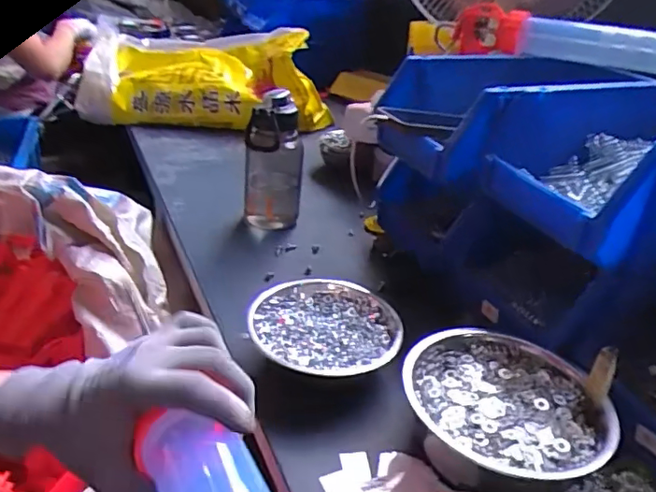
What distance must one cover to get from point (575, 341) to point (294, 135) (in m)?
0.493

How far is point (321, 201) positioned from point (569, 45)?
47.9cm

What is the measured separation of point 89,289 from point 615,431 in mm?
639

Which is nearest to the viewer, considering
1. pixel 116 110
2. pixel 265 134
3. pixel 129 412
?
pixel 129 412

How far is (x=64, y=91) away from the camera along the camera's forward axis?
1340 millimetres

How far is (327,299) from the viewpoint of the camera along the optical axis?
67.2 centimetres

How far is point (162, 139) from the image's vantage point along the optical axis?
4.036ft

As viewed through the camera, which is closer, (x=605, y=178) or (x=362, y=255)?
(x=605, y=178)

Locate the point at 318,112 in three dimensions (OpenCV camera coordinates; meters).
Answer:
(-0.023, -0.318, 1.314)

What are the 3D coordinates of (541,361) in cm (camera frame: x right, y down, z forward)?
(22.0, 11.9, 56.8)

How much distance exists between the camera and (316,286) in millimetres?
681

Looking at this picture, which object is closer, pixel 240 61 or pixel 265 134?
pixel 265 134

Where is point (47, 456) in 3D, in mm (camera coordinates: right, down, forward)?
(-391, 293, 766)

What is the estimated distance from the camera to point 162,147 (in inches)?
47.49

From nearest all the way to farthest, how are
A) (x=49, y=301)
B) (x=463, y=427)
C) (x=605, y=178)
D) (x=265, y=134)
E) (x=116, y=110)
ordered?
(x=463, y=427), (x=605, y=178), (x=265, y=134), (x=49, y=301), (x=116, y=110)

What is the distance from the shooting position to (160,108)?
1272 mm

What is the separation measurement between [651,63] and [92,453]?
35.24 inches

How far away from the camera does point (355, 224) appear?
942 mm

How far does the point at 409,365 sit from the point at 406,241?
0.328m

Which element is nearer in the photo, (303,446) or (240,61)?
(303,446)

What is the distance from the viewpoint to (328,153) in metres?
1.111

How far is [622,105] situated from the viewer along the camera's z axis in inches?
27.40

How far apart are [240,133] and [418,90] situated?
47.5cm
